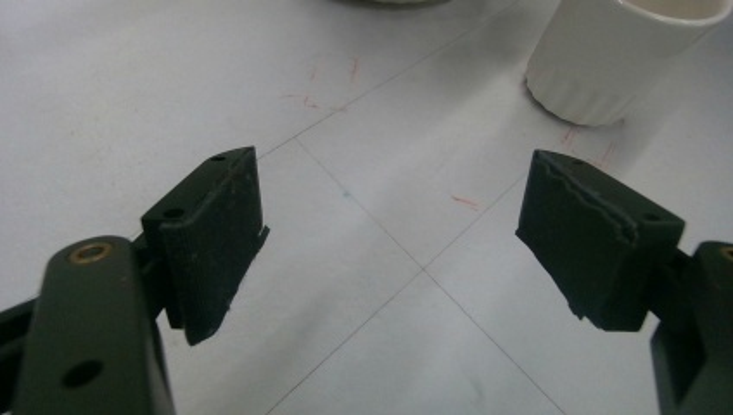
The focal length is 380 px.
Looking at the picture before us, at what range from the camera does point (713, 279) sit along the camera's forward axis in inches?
2.39

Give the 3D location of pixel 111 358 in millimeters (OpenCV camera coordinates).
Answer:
(-35, 21, 52)

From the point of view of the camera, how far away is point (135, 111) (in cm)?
19.1

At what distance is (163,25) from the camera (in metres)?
0.22

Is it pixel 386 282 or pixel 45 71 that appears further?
pixel 45 71

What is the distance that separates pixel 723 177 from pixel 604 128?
2.63 inches

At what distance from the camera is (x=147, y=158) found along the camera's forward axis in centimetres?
17.8

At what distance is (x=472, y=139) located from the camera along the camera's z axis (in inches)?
8.01

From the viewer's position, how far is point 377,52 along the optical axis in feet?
0.75

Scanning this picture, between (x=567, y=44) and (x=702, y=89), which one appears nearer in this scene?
(x=567, y=44)

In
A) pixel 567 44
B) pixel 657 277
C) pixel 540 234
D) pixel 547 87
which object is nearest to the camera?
pixel 657 277

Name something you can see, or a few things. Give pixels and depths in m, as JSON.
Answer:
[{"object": "white cup", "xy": [619, 52], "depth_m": 0.167}]

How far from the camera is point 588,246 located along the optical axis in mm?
80

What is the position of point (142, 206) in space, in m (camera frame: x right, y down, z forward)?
(-0.100, -0.001, 0.166)

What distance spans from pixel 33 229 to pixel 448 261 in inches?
6.99

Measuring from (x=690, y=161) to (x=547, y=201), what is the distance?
0.594ft

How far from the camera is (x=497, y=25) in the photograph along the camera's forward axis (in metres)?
0.25

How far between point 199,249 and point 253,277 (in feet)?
0.27
